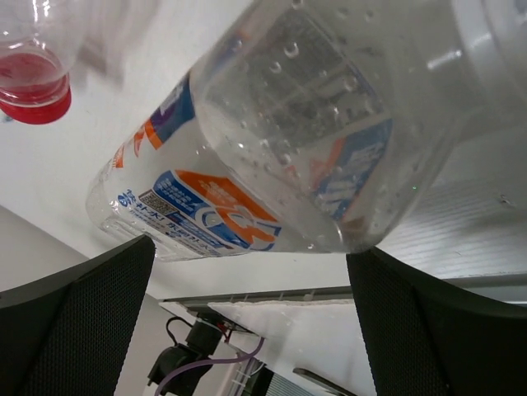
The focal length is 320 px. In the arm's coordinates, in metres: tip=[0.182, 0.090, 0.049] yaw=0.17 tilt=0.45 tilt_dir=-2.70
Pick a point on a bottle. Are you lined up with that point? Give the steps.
Bottle: pixel (44, 86)
Where the gripper would land: (286, 172)
Offset right in the picture ≈ -0.110 m
Offset up in the picture ≈ 0.039 m
Picture right, in the arm's axes = (cos(yaw), sin(yaw)) = (cos(0.17), sin(0.17)) = (0.986, 0.169)
Picture up, in the arm's axes = (-sin(yaw), cos(yaw)) = (-0.169, 0.986)
Move = offset right × picture right + offset up × picture up = -0.110 × (0.986, 0.169) + 0.039 × (-0.169, 0.986) = (-0.115, 0.020) m
New position = tip + move = (0.182, 0.090) + (-0.115, 0.020) = (0.067, 0.110) m
Distance to move = √((-0.115)² + 0.020²) = 0.117 m
Lined up (within 0.02 m)? 0.117 ≥ 0.02, so no
